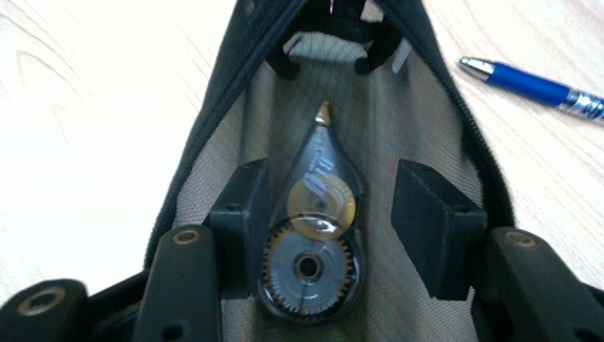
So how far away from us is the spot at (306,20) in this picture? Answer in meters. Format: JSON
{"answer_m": 0.139}

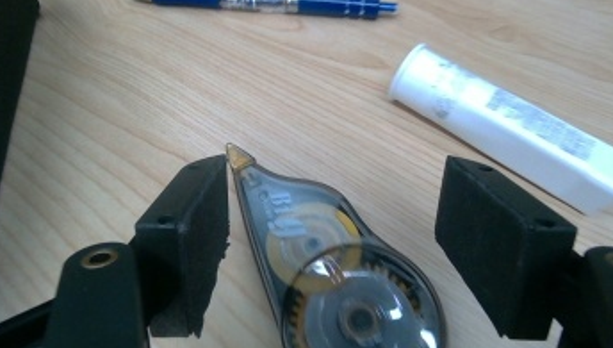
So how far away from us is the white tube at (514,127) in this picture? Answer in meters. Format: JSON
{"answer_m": 0.145}

